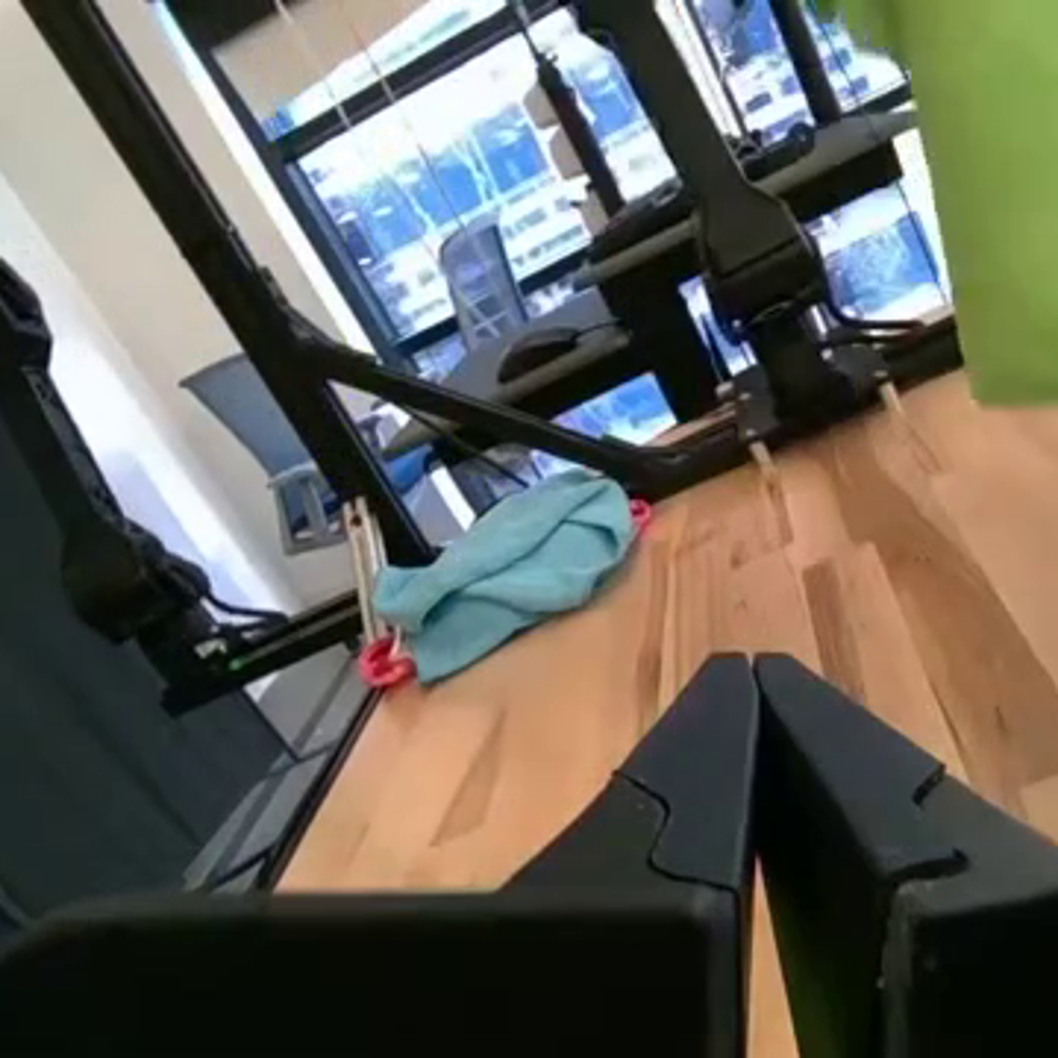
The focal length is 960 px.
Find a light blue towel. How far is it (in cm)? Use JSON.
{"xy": [539, 553], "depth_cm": 69.8}
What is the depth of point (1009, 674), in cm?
38.9
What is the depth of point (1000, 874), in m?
0.06
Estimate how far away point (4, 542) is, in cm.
238.4
